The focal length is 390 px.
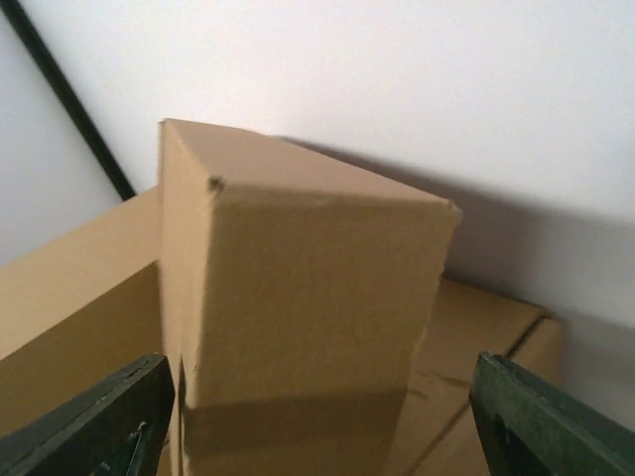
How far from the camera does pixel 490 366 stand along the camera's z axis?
0.277 ft

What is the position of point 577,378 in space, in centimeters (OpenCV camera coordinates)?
(11.7, 6.2, 17.0)

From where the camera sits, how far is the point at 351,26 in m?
0.16

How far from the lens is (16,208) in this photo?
69.6cm

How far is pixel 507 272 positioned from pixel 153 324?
0.701ft

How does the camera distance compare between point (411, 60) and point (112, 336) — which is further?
point (112, 336)

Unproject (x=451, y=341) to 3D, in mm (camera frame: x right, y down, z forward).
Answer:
(56, 42, 158)

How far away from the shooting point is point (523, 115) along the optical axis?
0.412 feet

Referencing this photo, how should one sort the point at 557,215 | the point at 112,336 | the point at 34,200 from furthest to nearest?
the point at 34,200 → the point at 112,336 → the point at 557,215

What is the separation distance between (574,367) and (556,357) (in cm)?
1.3

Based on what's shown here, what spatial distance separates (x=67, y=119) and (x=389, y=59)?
0.76 meters

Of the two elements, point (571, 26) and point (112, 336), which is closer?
point (571, 26)

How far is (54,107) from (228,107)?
60.5cm

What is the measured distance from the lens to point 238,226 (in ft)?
0.21

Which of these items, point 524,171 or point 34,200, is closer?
point 524,171

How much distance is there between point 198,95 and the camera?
0.30 m

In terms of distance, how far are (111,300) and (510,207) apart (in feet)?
0.74

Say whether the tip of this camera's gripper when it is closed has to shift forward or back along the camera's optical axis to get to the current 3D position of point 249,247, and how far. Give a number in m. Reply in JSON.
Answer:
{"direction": "back", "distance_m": 0.028}

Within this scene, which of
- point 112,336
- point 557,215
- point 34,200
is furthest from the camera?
point 34,200

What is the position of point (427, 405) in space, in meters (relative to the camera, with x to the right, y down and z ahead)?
(0.040, 0.059, 0.136)

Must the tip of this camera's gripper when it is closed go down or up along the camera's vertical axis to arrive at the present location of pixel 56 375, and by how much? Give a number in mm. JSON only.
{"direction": "down", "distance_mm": 45}

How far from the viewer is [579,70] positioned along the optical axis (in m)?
0.11

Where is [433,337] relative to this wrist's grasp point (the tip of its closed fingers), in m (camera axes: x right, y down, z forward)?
(0.048, 0.008, 0.068)

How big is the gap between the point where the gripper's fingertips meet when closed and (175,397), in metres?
0.04

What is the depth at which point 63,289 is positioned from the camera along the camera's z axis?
0.852ft

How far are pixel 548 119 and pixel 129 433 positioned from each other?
14.0cm

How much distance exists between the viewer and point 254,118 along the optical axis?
25.8cm
